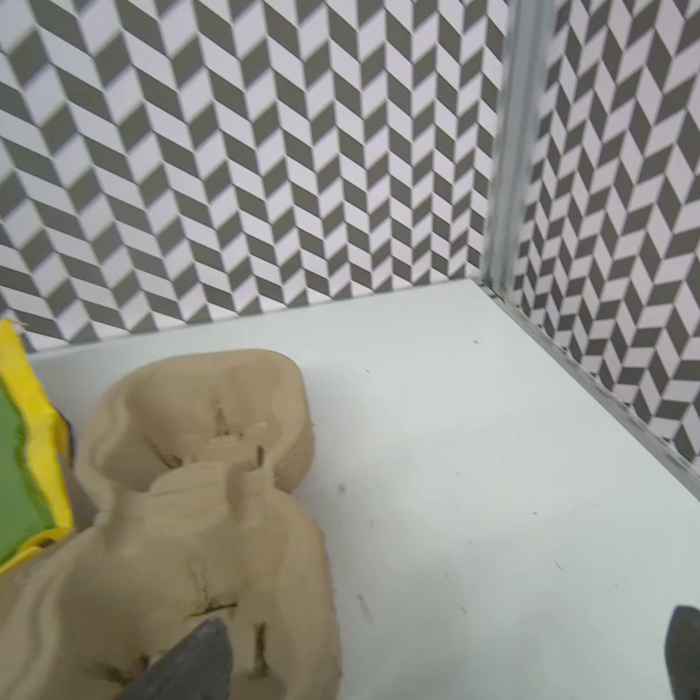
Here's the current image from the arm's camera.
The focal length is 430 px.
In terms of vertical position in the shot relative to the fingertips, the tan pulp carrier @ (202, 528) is further up.
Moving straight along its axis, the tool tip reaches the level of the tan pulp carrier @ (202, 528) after 78 millimetres.
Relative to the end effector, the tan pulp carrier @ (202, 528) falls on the left.
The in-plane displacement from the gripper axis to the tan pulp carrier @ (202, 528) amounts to 95 millimetres to the left and 43 millimetres down.
